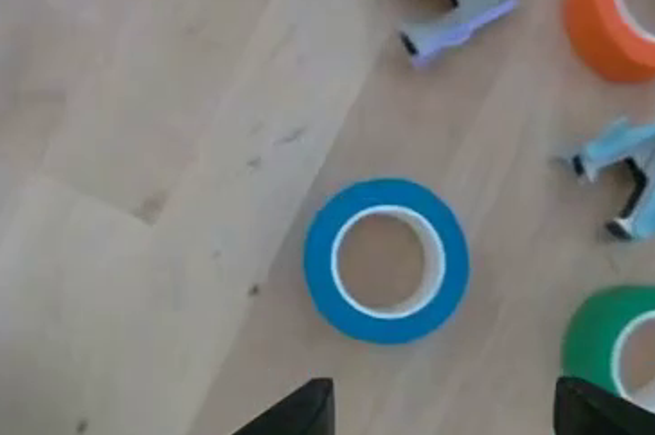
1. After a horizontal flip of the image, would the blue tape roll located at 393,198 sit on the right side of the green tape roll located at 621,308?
yes
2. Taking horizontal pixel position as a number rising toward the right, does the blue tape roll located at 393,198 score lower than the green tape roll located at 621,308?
yes
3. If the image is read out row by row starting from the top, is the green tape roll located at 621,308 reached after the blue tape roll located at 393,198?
yes
